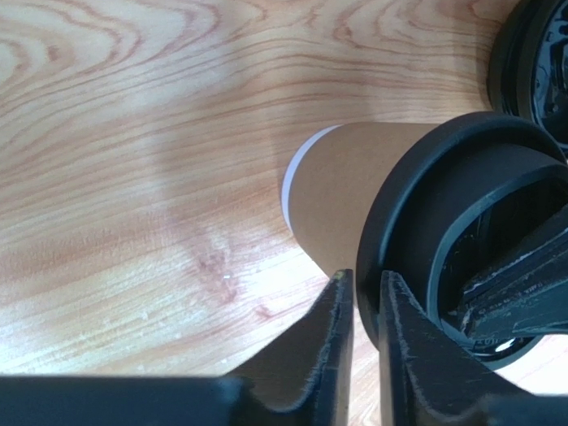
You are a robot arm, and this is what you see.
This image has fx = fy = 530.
What distance separates the surface at [438, 319] from the camera? Use centimeters. Leave out the unit.
=> 14.2
Am I right that the surface at [283, 368] is closer to the camera than the surface at [496, 190], or not? Write 1 for yes and 0 for no.
=> 1
I'd like the distance from the camera to the surface at [523, 187]. Use centimeters. Leave out the unit.
=> 14.2
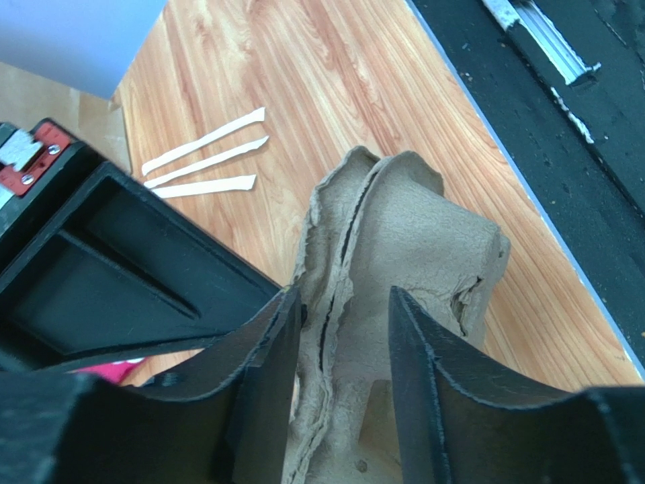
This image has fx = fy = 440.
What distance separates the surface at [250, 279] from the camera? Use centimeters. Leave out the unit.
=> 14.9
Am I right that the surface at [46, 125] is closer to the camera than the surface at [592, 277], or not? Write 1 for yes and 0 for no.
=> 1
I'd like the distance from the camera to the surface at [383, 127]. Use centimeters. Leave out the unit.
=> 31.8
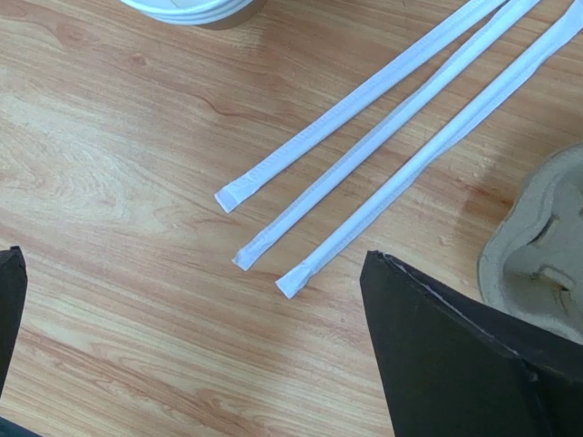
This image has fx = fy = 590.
What distance separates the surface at [515, 330] from the camera? Use centimeters. Leave out the unit.
=> 9.9
Am I right that the surface at [335, 183] is closer to the camera than the surface at [462, 394], or not? Write 1 for yes and 0 for no.
=> 0
I'd like the distance from the camera to the surface at [402, 170]. Use centimeters. Leave out the unit.
=> 35.2
